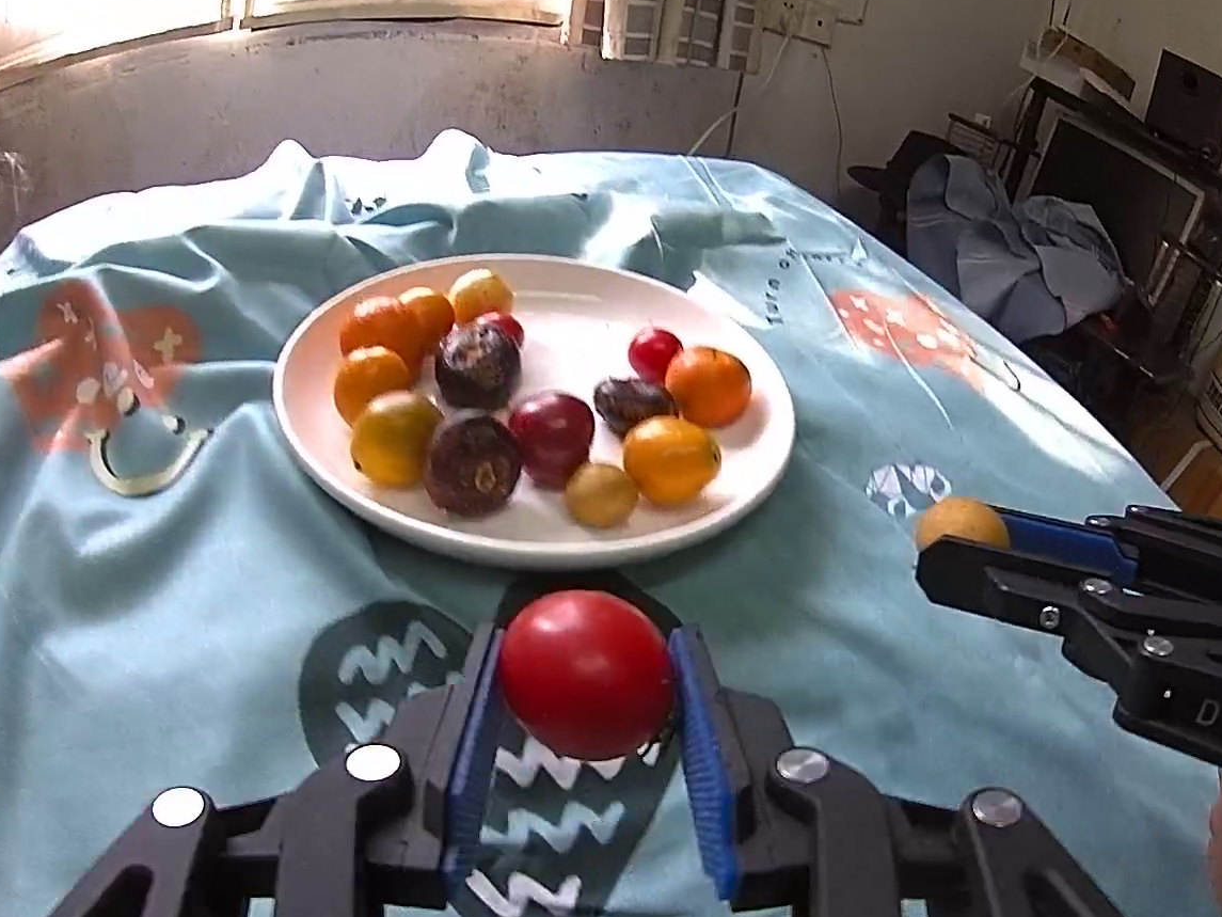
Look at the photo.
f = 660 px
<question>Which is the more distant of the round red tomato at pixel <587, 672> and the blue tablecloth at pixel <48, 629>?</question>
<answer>The blue tablecloth, by depth.</answer>
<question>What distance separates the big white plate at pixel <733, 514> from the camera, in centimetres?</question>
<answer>Its depth is about 25.0 cm.</answer>
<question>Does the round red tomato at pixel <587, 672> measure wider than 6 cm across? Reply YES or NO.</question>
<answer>NO</answer>
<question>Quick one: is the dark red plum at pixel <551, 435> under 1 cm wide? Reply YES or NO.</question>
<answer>NO</answer>
